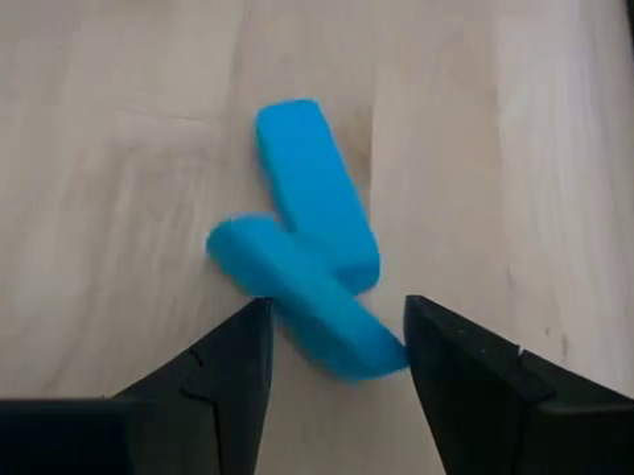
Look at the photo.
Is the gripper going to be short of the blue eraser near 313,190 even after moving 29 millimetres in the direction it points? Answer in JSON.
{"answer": false}
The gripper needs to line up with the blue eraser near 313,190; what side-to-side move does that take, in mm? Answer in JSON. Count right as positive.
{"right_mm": -6}
